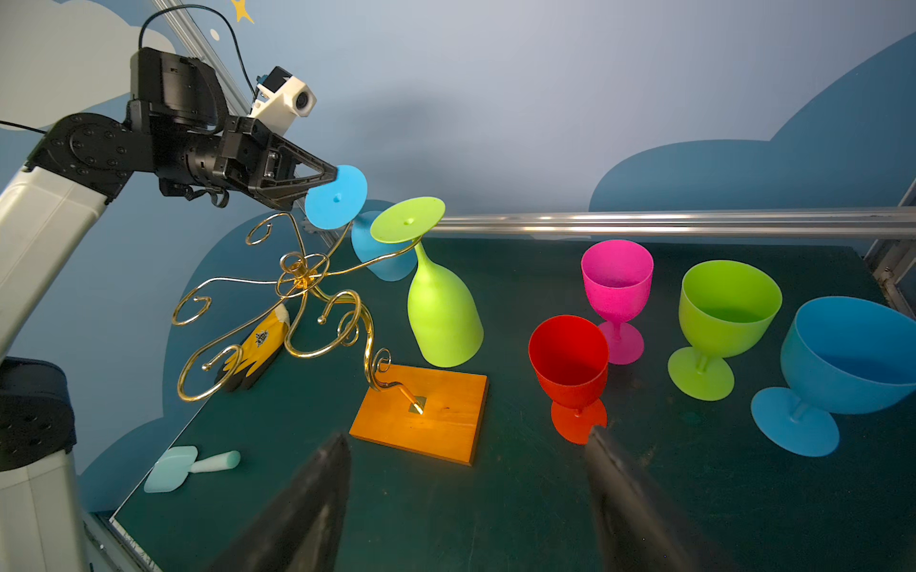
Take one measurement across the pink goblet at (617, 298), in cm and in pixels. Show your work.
True span ≈ 18.6 cm
Edge pixels: (617, 240), (617, 364)
Span in the image = 364 - 240 = 124 px
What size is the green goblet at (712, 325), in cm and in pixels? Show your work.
True span ≈ 18.2 cm
Edge pixels: (677, 386), (748, 264)
Span in the image = sqrt((748 - 677)^2 + (386 - 264)^2) = 141 px
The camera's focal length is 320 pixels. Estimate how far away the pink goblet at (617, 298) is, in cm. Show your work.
Distance from the camera = focal length * true span / span in the image = 320 * 18.6 / 124 = 48.0 cm
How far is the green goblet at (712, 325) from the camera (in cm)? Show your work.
Distance from the camera = focal length * true span / span in the image = 320 * 18.2 / 141 = 41.3 cm
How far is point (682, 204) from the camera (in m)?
0.574
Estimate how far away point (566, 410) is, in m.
0.462
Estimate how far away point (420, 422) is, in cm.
50.5
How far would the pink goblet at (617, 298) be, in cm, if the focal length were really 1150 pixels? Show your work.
Distance from the camera = focal length * true span / span in the image = 1150 * 18.6 / 124 = 172.5 cm
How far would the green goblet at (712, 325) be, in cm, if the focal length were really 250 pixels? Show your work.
Distance from the camera = focal length * true span / span in the image = 250 * 18.2 / 141 = 32.3 cm
